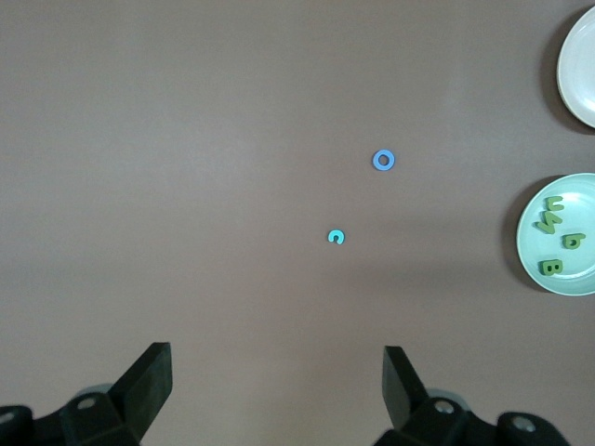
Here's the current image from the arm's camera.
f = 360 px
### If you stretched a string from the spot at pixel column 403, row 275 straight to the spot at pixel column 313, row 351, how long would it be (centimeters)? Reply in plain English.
roughly 20.4 cm

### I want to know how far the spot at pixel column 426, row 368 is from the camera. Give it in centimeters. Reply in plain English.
Approximately 62.7 cm.

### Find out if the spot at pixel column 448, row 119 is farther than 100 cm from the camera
Nope

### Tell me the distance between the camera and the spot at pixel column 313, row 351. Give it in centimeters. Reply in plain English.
Maybe 62.6 cm.

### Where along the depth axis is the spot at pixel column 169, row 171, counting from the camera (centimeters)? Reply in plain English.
Depth: 58.9 cm.

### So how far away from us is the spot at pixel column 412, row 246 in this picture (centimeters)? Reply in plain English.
Approximately 60.0 cm.

